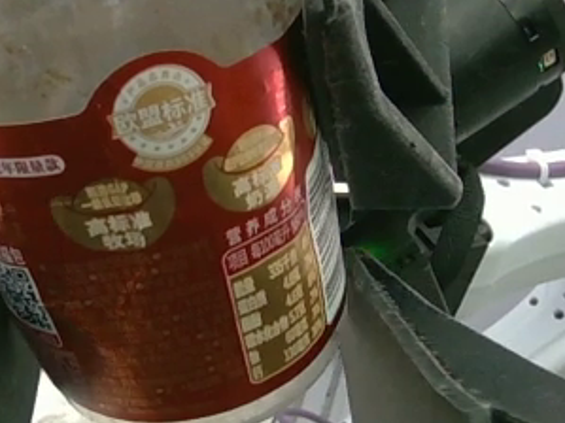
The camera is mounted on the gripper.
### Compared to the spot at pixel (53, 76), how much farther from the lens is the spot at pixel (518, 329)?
38.8 centimetres

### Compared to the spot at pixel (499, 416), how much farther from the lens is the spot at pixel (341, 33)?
2.1 centimetres

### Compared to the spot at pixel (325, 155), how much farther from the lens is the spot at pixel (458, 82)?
12.7 centimetres

